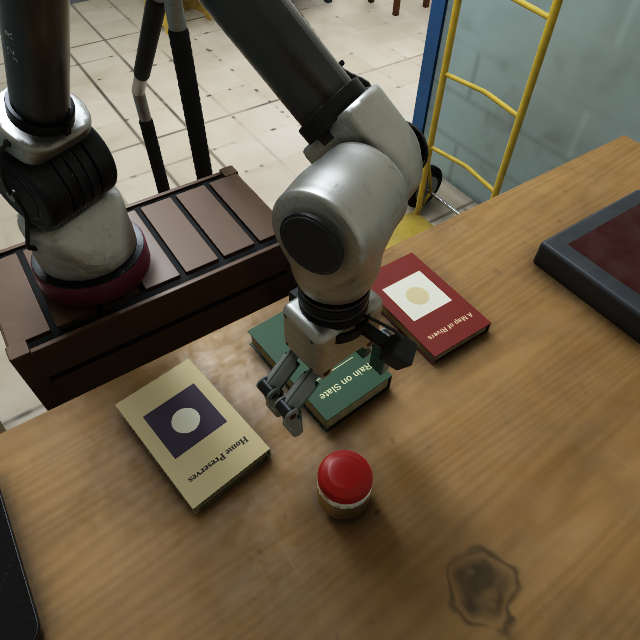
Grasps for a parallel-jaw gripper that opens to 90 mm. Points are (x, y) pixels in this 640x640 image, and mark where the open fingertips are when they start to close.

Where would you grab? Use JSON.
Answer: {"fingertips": [[307, 479], [380, 490]]}

